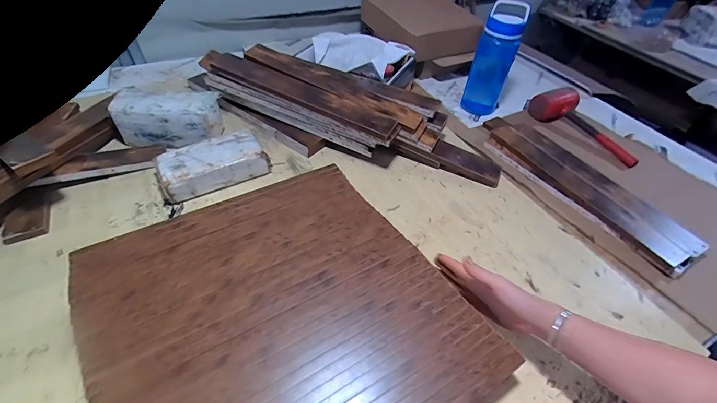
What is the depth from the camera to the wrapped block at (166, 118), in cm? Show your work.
Edge pixels: (109, 115), (223, 119)
Physical size across the line of sight: about 26.5 cm
Apparent size = sqrt((223 - 109)^2 + (119 - 115)^2) = 114 px
Focal length: about 340 px
Depth = focal length * physical size / apparent size = 340 * 26.5 / 114 = 79.0 cm
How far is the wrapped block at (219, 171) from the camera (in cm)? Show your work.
Edge pixels: (159, 183), (263, 148)
Physical size across the line of sight: about 23.3 cm
Apparent size = sqrt((263 - 159)^2 + (183 - 148)^2) = 110 px
Depth = focal length * physical size / apparent size = 340 * 23.3 / 110 = 72.0 cm
